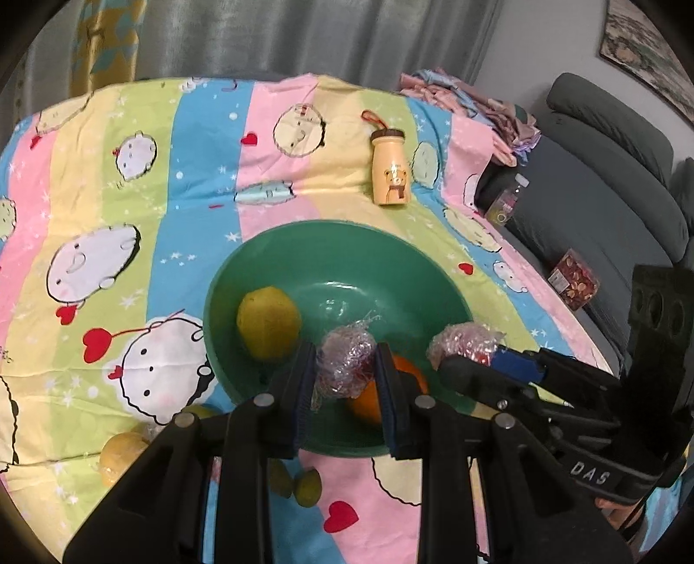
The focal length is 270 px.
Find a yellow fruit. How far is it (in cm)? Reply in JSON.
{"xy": [268, 323], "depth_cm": 19.5}
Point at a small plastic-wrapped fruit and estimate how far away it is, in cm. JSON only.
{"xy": [345, 367], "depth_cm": 11.0}
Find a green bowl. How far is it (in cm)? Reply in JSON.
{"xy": [347, 247], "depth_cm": 26.6}
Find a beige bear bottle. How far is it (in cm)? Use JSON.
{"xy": [391, 169], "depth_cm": 42.2}
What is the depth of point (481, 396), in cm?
10.5
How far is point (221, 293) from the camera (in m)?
0.18
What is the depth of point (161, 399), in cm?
16.4
